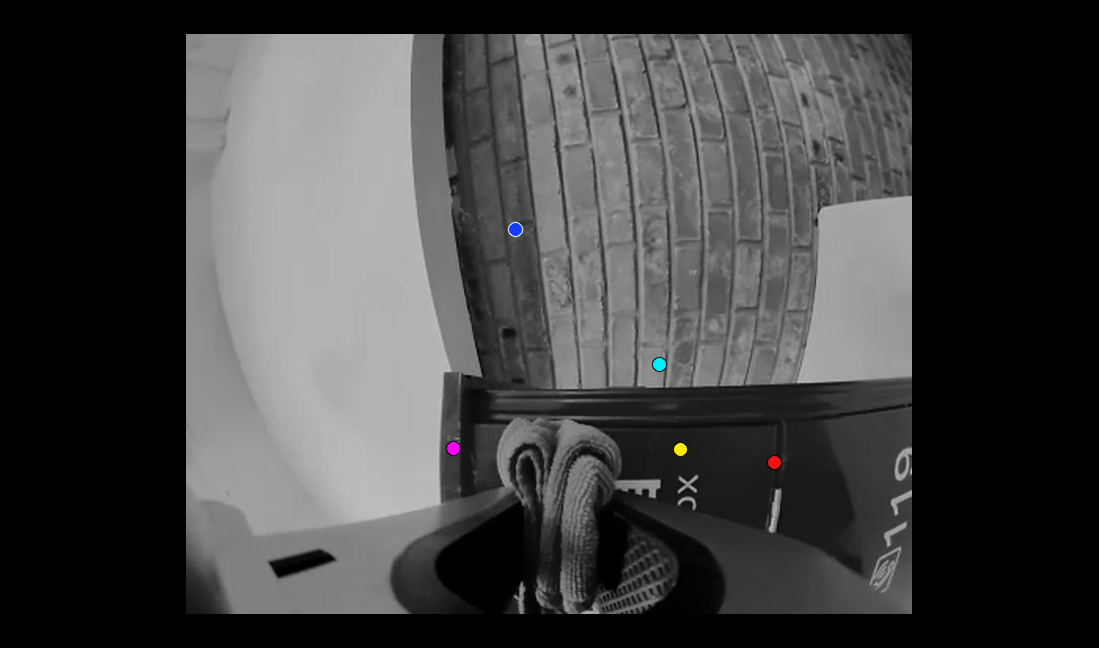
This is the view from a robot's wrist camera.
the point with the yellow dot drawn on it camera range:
4.2 inches
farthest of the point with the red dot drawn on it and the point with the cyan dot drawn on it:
the point with the cyan dot drawn on it
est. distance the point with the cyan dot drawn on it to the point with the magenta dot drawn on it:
16.3 inches
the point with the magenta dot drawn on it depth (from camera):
5.1 inches
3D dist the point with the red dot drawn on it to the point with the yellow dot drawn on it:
2.5 inches
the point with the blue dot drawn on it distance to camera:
17.7 inches
